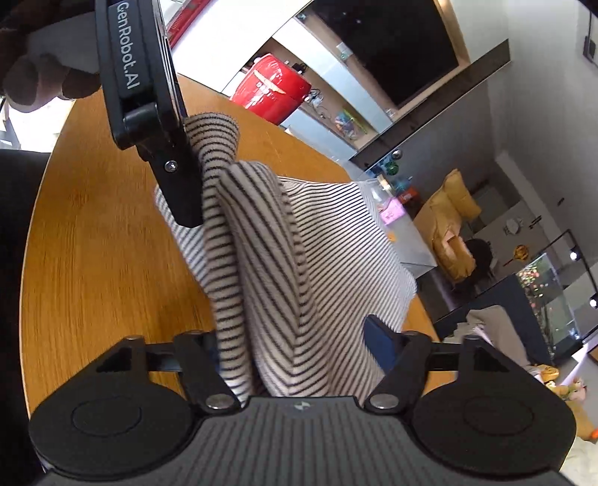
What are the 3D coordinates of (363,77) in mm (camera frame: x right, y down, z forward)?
(558, -1618, 2142)

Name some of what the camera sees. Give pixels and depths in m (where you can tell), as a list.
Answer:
- table [93,243]: 0.118 m
- striped garment [269,262]

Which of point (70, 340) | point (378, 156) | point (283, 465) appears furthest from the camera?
point (378, 156)

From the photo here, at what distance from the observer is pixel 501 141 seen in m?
3.835

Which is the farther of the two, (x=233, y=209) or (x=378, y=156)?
(x=378, y=156)

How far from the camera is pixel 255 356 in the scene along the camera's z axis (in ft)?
0.372

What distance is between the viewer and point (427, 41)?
5.977ft

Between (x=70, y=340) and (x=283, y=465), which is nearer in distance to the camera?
(x=283, y=465)

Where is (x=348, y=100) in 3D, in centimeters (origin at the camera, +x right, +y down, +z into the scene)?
(43.1, -141.7, 227.4)

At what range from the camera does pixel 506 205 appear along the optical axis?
4.818 meters

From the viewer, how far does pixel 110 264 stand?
12.1 cm

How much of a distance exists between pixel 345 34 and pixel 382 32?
0.347m

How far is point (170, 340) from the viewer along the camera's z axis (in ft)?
0.420

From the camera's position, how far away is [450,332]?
2.085m

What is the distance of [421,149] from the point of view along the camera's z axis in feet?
11.355

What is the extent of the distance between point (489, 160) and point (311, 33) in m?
4.579

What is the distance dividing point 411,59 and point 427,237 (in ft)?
5.543

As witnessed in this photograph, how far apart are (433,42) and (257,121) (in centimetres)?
264.9
